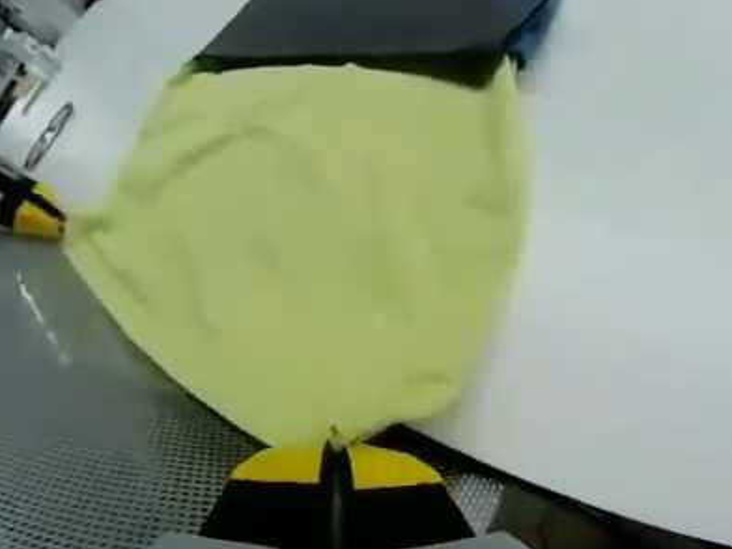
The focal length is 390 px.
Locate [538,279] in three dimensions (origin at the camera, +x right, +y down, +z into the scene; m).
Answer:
(0.076, 0.002, 0.161)

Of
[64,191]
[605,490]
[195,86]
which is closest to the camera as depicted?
[605,490]

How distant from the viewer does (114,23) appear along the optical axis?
2.151 feet

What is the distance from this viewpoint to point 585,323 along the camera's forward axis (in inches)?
5.79

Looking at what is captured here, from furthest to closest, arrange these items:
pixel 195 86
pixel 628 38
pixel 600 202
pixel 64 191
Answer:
1. pixel 64 191
2. pixel 195 86
3. pixel 628 38
4. pixel 600 202

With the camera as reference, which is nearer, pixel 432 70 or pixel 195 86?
pixel 432 70

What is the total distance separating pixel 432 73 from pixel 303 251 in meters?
0.137

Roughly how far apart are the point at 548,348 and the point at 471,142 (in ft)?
0.363

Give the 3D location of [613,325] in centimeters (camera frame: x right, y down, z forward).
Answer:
(10.5, 2.2, 14.2)

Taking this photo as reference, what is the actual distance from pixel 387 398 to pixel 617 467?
103 mm

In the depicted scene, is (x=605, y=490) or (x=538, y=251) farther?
(x=538, y=251)

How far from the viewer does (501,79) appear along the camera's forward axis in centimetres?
19.3

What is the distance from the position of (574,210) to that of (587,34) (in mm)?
141

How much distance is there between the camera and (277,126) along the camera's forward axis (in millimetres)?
253

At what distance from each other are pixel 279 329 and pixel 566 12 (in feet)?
0.932

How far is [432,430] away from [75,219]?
349mm

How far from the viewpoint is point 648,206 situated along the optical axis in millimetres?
151

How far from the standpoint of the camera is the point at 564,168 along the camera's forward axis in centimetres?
17.4

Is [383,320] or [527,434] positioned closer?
[527,434]

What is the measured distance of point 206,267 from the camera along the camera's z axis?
228 mm

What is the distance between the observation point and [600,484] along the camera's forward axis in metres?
0.121

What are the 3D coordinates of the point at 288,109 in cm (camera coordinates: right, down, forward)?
(-5.3, -11.6, 25.6)

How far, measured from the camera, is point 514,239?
0.556 ft
